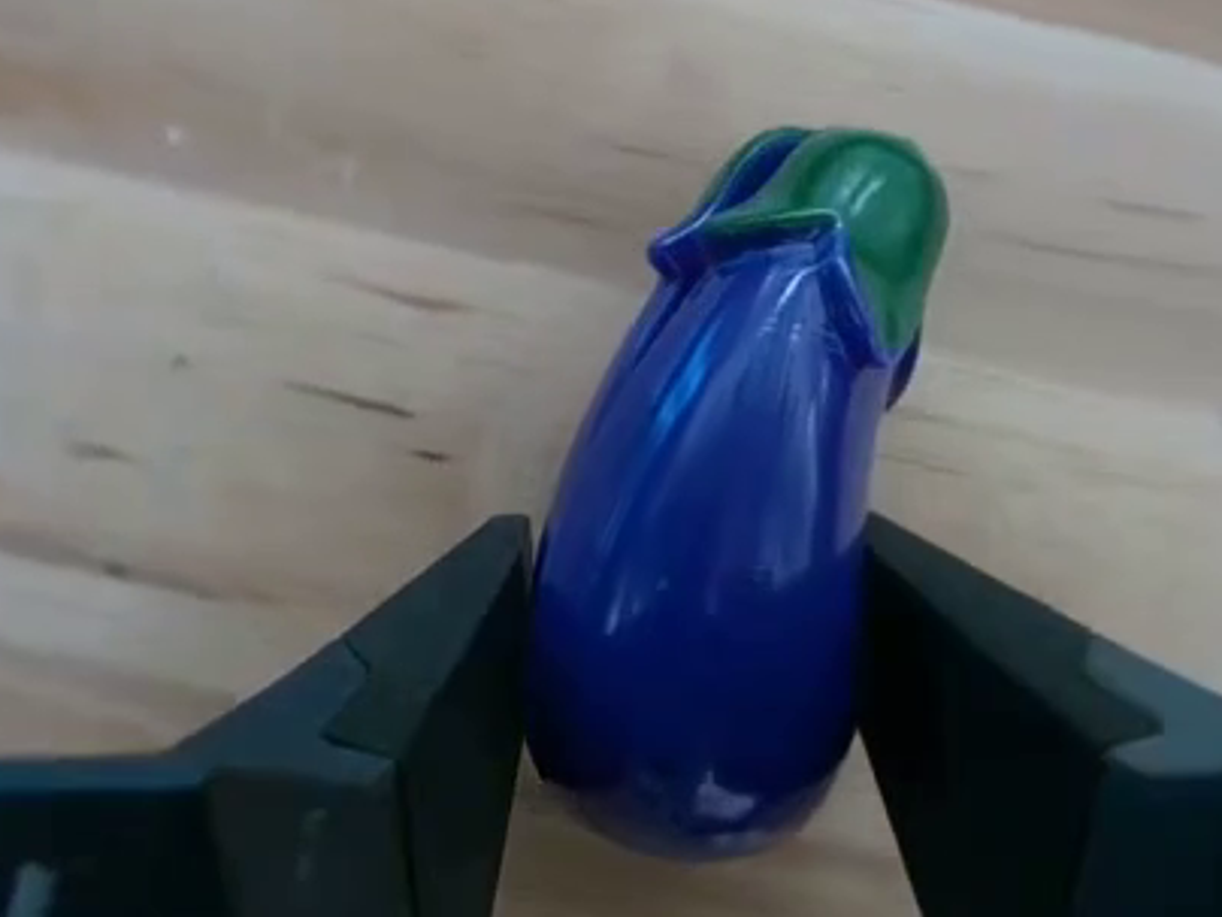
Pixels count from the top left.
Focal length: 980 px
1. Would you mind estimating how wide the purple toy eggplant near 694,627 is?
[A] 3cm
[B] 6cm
A
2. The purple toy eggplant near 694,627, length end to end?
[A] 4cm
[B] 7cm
B
